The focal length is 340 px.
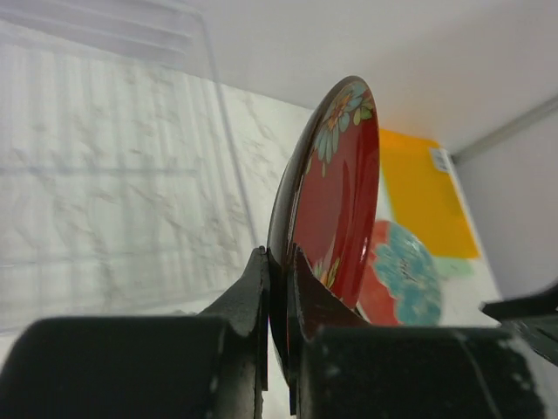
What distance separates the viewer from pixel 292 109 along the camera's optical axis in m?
0.684

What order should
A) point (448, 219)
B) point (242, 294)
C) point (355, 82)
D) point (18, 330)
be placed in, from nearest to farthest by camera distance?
1. point (242, 294)
2. point (355, 82)
3. point (18, 330)
4. point (448, 219)

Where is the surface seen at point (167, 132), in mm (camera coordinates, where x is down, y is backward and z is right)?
(-118, -515, -176)

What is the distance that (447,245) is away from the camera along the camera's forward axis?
761 mm

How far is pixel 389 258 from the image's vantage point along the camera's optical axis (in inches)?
23.98

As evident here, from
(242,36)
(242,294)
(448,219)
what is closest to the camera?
(242,294)

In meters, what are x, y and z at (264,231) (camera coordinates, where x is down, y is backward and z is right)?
(0.033, -0.534, -0.030)

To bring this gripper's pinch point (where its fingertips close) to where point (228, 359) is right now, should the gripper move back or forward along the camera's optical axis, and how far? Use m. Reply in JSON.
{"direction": "back", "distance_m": 0.107}

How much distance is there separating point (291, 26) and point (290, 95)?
0.153m

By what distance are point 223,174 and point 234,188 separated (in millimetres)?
29

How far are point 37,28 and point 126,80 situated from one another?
124mm

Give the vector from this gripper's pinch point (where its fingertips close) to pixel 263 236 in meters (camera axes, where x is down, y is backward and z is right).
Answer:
(0.021, -0.381, -0.030)

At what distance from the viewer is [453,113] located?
2.638 feet

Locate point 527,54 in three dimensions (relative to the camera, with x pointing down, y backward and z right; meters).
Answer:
(-0.301, -0.653, 0.471)

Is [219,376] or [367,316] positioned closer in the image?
[219,376]

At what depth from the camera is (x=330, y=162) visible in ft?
0.604

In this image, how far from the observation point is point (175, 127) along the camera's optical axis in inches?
20.64

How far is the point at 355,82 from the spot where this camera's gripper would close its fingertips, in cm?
8.7

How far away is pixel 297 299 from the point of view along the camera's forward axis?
8.6 centimetres

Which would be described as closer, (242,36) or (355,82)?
(355,82)

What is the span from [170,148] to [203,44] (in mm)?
176

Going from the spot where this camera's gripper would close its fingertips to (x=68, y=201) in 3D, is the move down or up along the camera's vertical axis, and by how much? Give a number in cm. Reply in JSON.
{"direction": "up", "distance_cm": 3.0}

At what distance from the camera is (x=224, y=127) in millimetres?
575

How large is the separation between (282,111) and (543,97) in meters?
0.624

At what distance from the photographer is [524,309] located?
434mm

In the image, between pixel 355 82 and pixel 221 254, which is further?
pixel 221 254

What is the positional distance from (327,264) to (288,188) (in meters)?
0.099
